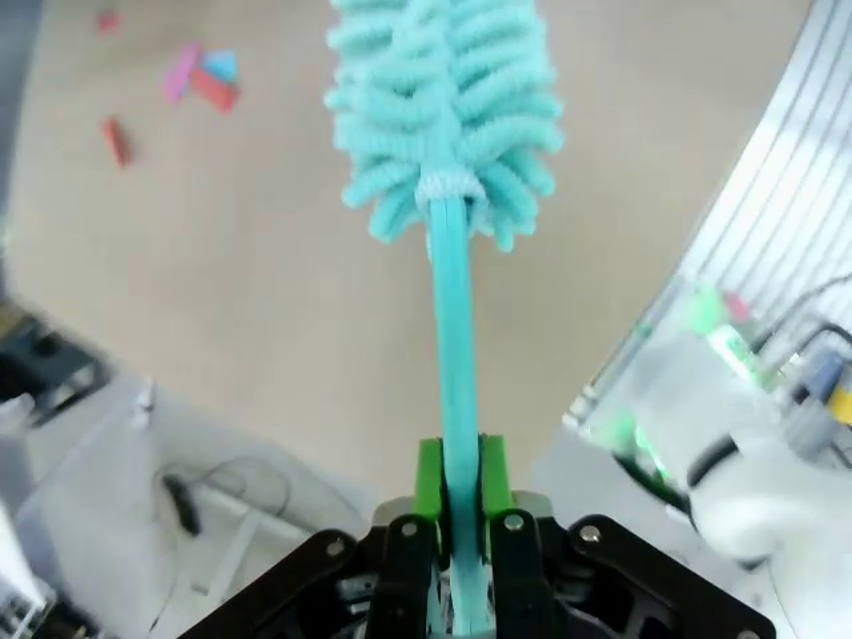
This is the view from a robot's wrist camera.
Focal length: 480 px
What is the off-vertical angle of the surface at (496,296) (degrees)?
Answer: roughly 90 degrees
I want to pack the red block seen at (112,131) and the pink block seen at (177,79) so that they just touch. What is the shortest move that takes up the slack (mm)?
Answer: roughly 58 millimetres
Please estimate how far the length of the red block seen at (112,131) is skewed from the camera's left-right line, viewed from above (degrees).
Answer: roughly 61 degrees
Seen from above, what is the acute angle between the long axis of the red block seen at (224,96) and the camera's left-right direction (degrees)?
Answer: roughly 34 degrees
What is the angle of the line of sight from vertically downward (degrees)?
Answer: roughly 25 degrees
